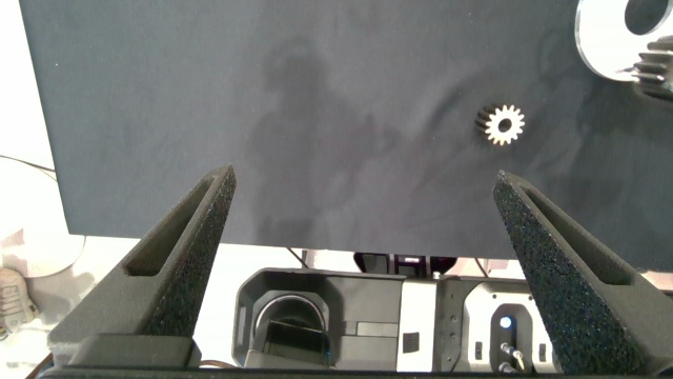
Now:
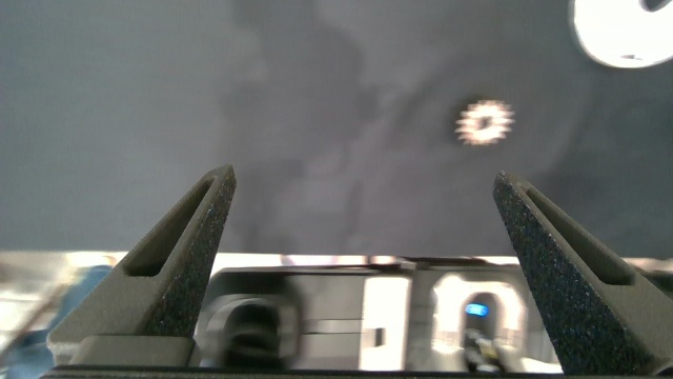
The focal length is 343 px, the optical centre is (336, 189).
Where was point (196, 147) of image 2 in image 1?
[258, 146]
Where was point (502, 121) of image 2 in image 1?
[520, 124]
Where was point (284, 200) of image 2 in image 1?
[329, 196]
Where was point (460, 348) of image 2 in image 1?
[493, 362]
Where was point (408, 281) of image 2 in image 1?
[438, 289]
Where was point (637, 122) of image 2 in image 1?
[647, 128]
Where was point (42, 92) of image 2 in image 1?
[144, 97]
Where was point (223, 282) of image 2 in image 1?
[265, 279]
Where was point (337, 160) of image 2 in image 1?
[376, 159]
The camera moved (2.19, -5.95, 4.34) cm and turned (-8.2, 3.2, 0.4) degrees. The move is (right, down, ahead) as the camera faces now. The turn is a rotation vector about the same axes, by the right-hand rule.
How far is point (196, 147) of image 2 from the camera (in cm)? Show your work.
Same point in image 1: (258, 146)
Lens distortion: small
Without the rotation = (258, 146) rotated by (8.2, -3.2, -0.4) degrees = (234, 94)
Parallax in y = 94 - 147 = -53 px
Pixels from centre = 94 - 189 = -95 px
Depth = (focal length × move down - pixels from centre × move ahead) / parallax = (343 × (-5.95) - (-95) × 4.34) / (-53) = (-2040.85 - (-412.3)) / (-53) = -1628.55 / (-53) = 30.7 cm
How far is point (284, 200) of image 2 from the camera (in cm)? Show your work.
Same point in image 1: (329, 196)
Lens distortion: small
Without the rotation = (329, 196) rotated by (8.2, -3.2, -0.4) degrees = (310, 147)
Parallax in y = 147 - 200 = -53 px
Pixels from centre = 147 - 189 = -42 px
Depth = (focal length × move down - pixels from centre × move ahead) / parallax = (343 × (-5.95) - (-42) × 4.34) / (-53) = (-2040.85 - (-182.28)) / (-53) = -1858.57 / (-53) = 35.1 cm
